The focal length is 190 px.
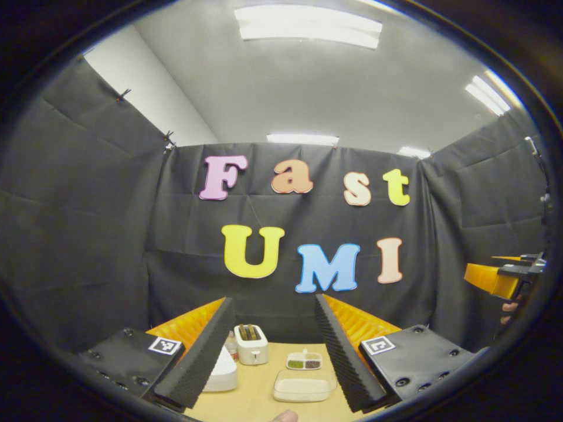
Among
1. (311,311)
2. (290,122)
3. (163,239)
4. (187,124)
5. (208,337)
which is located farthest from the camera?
(290,122)

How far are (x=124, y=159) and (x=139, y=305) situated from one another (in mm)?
921

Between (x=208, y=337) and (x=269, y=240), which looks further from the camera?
(x=269, y=240)

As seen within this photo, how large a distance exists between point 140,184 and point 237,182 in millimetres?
604

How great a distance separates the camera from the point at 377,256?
83.0 cm

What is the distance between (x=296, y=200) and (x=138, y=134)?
1054 mm

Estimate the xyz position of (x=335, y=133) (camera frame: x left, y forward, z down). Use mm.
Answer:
(-818, 2510, -1310)

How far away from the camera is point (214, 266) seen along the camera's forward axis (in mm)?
843

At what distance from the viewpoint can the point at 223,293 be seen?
80.1cm

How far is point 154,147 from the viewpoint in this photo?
3.227 ft

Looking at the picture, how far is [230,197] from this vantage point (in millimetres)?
956

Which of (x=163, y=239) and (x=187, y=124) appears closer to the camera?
(x=163, y=239)

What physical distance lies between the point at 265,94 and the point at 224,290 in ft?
7.46

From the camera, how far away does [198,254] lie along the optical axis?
86.1 cm

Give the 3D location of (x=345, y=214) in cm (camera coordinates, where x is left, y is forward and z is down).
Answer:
(-32.1, 89.7, 2.1)

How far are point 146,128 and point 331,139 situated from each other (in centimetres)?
237.6

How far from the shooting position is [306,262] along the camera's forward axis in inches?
33.24

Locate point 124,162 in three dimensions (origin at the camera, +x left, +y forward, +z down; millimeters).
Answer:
(846, 713, -308)

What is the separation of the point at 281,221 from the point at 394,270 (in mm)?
669

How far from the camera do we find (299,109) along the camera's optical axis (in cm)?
208.4

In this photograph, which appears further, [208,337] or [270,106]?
[270,106]

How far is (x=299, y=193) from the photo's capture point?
942 millimetres

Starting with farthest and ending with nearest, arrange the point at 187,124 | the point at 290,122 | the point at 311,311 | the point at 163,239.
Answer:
the point at 290,122, the point at 187,124, the point at 163,239, the point at 311,311
